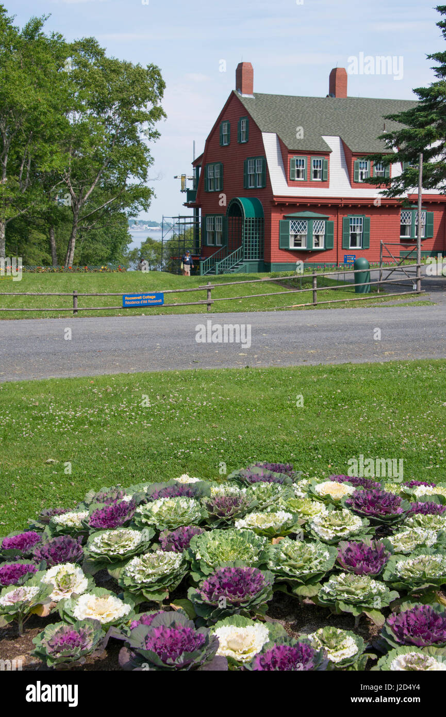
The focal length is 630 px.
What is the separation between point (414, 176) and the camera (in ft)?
89.5

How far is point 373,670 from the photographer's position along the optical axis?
2.82m

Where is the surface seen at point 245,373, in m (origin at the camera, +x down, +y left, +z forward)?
(0.27, -0.42, 11.61)

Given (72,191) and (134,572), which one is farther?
(72,191)

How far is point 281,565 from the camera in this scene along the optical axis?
3494 millimetres

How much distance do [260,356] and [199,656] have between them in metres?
11.3

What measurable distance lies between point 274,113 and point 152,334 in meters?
29.0

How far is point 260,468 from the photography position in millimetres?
5113

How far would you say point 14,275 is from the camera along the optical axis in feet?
112

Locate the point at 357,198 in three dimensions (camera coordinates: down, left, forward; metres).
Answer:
(-10.26, -8.62, 40.75)

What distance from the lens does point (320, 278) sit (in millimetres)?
33938

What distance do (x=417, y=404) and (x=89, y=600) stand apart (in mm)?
7131

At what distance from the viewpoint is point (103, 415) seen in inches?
363

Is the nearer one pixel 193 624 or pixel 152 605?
pixel 193 624

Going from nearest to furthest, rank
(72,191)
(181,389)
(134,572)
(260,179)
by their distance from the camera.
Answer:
(134,572), (181,389), (260,179), (72,191)

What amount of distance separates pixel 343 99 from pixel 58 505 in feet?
149

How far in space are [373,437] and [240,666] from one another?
573 cm

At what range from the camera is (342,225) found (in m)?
40.8

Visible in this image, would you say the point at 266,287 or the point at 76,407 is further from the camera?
the point at 266,287

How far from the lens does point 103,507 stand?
4.21 meters

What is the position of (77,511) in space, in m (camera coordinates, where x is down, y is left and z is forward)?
(1.08, 1.02, 4.46)

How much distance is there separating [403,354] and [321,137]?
30.5 m
